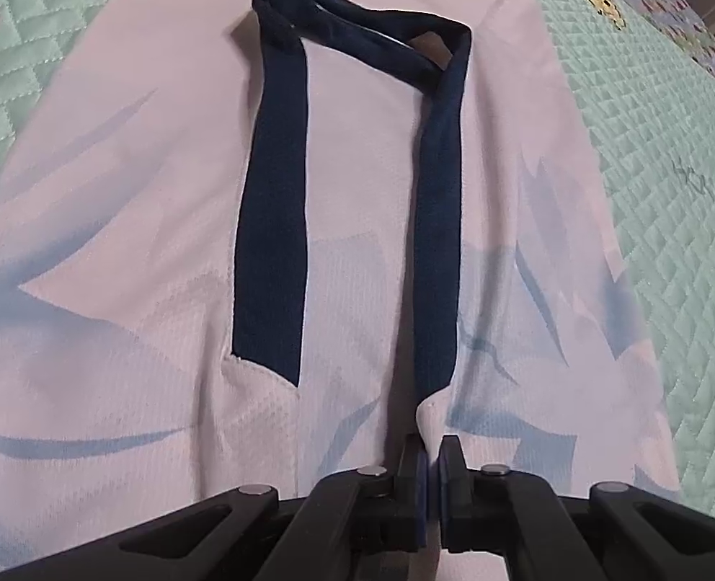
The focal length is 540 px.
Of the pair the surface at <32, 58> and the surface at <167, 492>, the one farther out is the surface at <32, 58>.
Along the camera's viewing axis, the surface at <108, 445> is 4.6 inches out.
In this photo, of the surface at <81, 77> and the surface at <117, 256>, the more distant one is the surface at <81, 77>.
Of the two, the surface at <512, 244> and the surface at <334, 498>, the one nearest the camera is the surface at <334, 498>.
